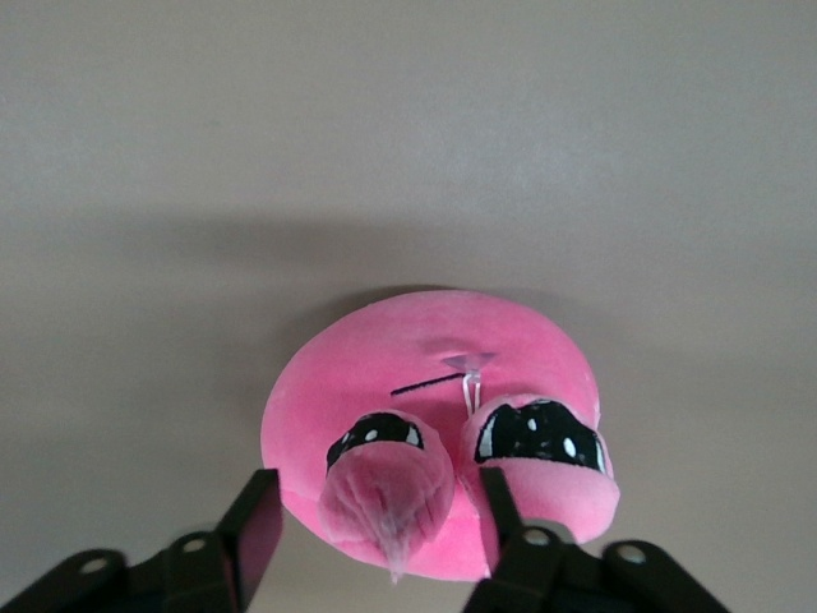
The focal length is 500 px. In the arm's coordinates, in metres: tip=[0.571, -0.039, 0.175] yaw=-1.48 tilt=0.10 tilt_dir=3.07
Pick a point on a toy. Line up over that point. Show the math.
Toy: pixel (427, 388)
Spot straight below the gripper: (379, 488)
Offset right in the image ≈ 0.018 m
Offset up in the image ≈ 0.007 m
Image right, in the arm's axes = (cos(yaw), sin(yaw)) = (cos(-1.48), sin(-1.48)) = (0.091, -0.996)
Image up, in the arm's axes = (-sin(yaw), cos(yaw)) = (0.996, 0.091)
Move = offset right × image right + offset up × image up = 0.018 × (0.091, -0.996) + 0.007 × (0.996, 0.091) = (0.009, -0.017) m
New position = tip + move = (0.571, -0.039) + (0.009, -0.017) = (0.580, -0.056) m
Distance to move = √(0.009² + (-0.017)²) = 0.019 m
Already lined up (within 0.02 m)? 0.019 < 0.02, so yes
